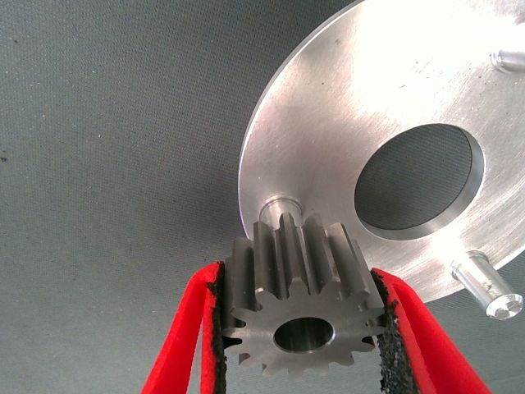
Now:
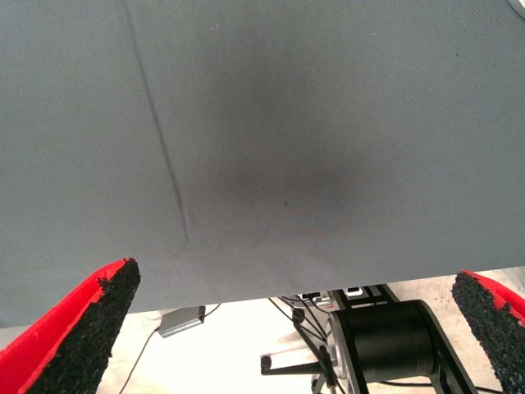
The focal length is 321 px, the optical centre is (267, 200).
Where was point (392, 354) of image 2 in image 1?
out of view
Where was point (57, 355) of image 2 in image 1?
on the gripper
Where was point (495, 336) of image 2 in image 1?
on the gripper
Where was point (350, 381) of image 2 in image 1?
out of view
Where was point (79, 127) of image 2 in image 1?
out of view
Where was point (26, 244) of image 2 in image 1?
out of view
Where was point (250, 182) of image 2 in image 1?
out of view
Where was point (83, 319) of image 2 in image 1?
on the gripper
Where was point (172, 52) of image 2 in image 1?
out of view
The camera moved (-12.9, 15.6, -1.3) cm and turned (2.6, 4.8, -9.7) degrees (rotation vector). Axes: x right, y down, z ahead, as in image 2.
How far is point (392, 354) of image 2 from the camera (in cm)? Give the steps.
In image 1: out of view, so can't triangulate
Depth by eye ≈ 50.5 cm
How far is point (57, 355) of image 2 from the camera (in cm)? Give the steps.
In image 1: it moves with the camera, so can't triangulate
Depth by eye ≈ 6.0 cm
